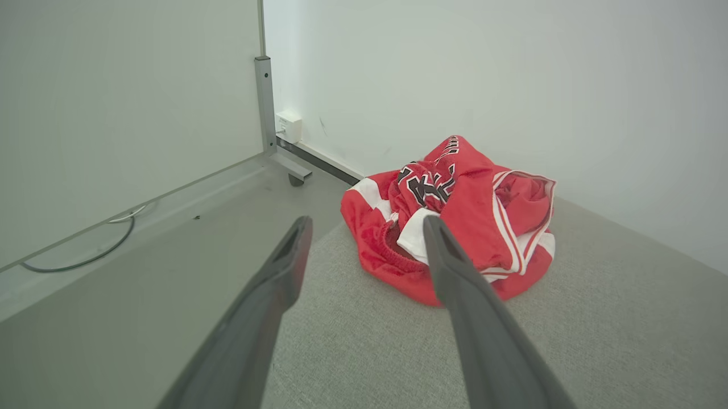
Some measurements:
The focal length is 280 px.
Compute the depth of pixel 635,249 in camera coordinates. [cm] Answer in a sentence. In this image, the depth of pixel 635,249 is roughly 39.1 centimeters.
Taking depth into account, what's the distance between pixel 70,32 and pixel 496,116? [cm] Answer in a sentence. Pixel 70,32 and pixel 496,116 sit about 77.5 centimeters from each other.
Tell me the distance from the viewpoint to pixel 396,278. [cm] Answer in a sentence. Relative to the camera, pixel 396,278 sits at a depth of 28.5 centimeters.
